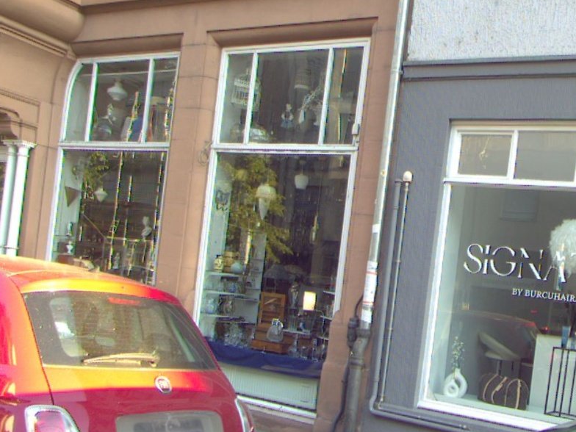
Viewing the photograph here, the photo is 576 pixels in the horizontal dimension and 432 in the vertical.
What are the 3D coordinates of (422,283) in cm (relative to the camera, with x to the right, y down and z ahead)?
(122, 59, 646)

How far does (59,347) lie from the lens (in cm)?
328

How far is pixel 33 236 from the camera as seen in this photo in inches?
378

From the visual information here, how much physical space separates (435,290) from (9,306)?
13.2ft

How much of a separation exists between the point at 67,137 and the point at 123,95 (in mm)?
924

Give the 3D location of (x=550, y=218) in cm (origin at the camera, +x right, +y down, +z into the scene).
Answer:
(372, 2, 994)

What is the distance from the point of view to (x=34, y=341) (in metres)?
3.25

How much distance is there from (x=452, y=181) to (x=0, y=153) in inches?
255

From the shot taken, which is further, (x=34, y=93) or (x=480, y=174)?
(x=34, y=93)

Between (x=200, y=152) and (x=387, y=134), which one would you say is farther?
(x=200, y=152)

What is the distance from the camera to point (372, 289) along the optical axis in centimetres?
665

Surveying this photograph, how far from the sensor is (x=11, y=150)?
381 inches

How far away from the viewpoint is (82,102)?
1013 centimetres

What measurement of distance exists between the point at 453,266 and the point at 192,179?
10.1 ft

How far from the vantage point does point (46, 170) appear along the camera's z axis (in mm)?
9721

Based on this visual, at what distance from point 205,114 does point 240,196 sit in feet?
3.89

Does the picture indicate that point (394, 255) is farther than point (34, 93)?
No

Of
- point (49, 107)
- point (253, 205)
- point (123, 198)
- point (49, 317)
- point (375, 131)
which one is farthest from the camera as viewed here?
point (123, 198)

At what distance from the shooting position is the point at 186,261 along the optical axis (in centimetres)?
823

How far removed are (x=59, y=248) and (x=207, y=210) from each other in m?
2.61

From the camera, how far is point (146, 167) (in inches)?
643

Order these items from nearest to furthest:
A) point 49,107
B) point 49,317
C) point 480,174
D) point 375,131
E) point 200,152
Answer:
point 49,317
point 480,174
point 375,131
point 200,152
point 49,107

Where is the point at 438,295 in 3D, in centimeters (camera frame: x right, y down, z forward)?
(138, 69, 645)
